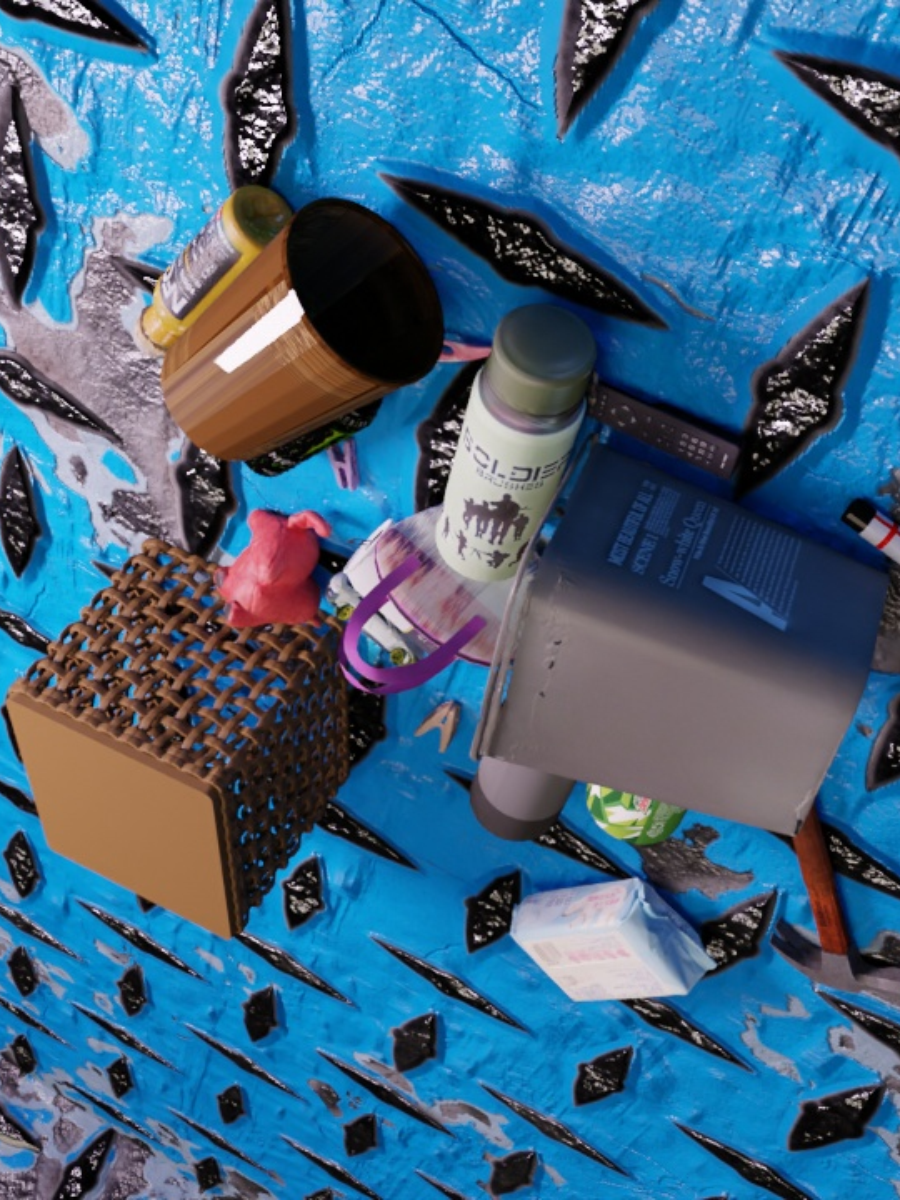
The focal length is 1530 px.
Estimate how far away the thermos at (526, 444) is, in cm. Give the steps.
Edge pixels: (552, 304), (478, 582)
Physical size parallel to the image plane ≈ 19.6 cm
Size in pixels = √((552 - 478)² + (582 - 304)²) = 288 px
Depth = focal length · physical size / size in pixels = 1530 · 19.6 / 288 = 104.1 cm
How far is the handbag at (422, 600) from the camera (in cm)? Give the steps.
Edge pixels: (415, 513), (415, 687)
Physical size parallel to the image plane ≈ 13.0 cm
Size in pixels = 687 - 513 = 174 px
Depth = focal length · physical size / size in pixels = 1530 · 13.0 / 174 = 114.3 cm
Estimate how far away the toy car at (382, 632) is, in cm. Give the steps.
Edge pixels: (327, 582), (416, 660)
Physical size parallel to the image plane ≈ 9.9 cm
Size in pixels = √((416 - 327)² + (660 - 582)²) = 118 px
Depth = focal length · physical size / size in pixels = 1530 · 9.9 / 118 = 128.4 cm
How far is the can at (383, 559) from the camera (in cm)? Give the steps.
Edge pixels: (387, 520), (407, 663)
Physical size parallel to the image plane ≈ 11.6 cm
Size in pixels = √((407 - 387)² + (663 - 520)²) = 144 px
Depth = focal length · physical size / size in pixels = 1530 · 11.6 / 144 = 123.2 cm
